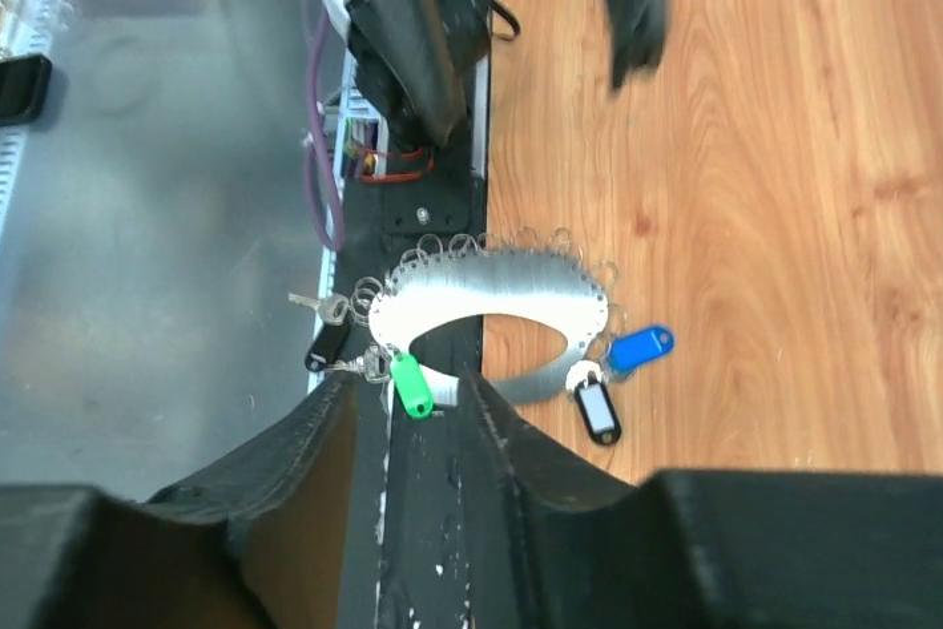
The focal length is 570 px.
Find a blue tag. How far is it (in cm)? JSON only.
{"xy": [637, 349], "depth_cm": 39.5}
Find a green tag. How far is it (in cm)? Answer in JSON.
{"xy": [412, 386], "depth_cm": 41.7}
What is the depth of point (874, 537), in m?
0.032
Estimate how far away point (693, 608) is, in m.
0.035
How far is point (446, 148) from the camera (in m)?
0.462
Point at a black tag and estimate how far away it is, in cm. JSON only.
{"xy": [599, 412], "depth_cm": 38.8}
